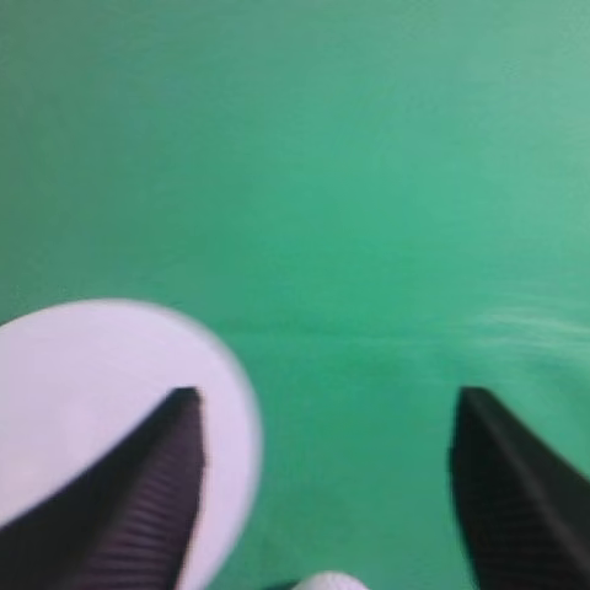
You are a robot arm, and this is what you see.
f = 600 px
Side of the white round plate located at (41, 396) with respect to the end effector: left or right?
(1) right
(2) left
(2) left
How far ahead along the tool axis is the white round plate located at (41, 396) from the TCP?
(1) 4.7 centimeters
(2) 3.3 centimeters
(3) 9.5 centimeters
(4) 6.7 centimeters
(4) 6.7 centimeters
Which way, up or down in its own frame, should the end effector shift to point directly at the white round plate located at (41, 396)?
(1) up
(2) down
(2) down
